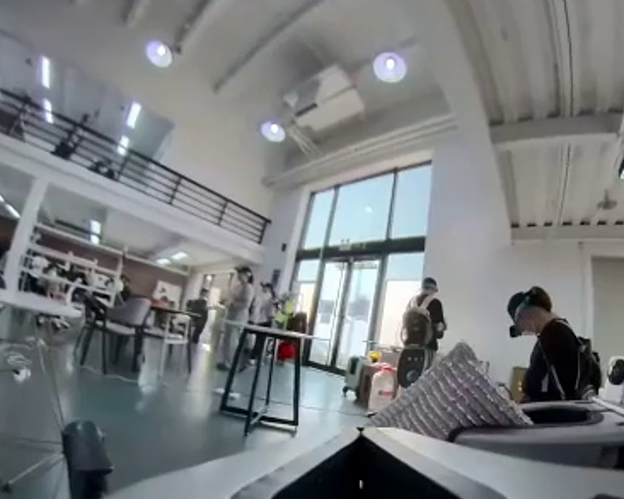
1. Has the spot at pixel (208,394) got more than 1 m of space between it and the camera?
Yes
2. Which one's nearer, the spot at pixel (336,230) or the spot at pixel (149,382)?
spot at pixel (149,382)
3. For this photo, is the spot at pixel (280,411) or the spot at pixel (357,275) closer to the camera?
spot at pixel (280,411)
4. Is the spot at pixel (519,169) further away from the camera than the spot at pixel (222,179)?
No
